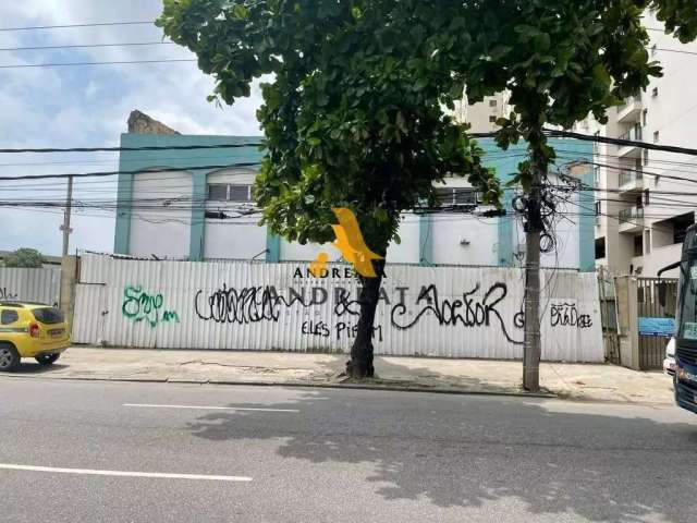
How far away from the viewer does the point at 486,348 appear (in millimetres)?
15383

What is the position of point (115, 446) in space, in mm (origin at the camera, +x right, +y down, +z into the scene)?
(-2540, 2016, 5844)

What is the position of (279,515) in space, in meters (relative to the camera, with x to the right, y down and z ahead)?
(-0.52, 1.92, 4.04)

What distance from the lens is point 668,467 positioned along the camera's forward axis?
558 cm

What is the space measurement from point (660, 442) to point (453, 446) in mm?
2737

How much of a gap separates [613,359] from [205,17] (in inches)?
539

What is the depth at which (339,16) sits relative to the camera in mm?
6871

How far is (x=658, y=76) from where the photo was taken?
22.1ft

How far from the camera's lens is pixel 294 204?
10.8m

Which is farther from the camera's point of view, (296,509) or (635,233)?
(635,233)

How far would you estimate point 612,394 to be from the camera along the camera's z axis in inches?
429

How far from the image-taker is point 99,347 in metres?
15.8

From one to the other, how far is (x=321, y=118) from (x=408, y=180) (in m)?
3.69

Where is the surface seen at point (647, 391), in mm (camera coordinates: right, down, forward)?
(6277, 2733, 11234)

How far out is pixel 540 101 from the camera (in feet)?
20.7

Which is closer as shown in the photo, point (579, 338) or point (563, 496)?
point (563, 496)

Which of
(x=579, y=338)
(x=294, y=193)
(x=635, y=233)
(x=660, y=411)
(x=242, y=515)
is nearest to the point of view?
(x=242, y=515)

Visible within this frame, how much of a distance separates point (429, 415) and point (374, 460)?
8.82 feet

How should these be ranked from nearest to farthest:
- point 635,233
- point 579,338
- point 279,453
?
point 279,453 < point 579,338 < point 635,233

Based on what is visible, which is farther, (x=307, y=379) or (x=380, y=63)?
(x=307, y=379)

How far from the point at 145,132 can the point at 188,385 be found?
21.0m

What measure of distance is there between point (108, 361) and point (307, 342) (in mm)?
5341

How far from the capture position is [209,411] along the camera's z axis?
7926 mm
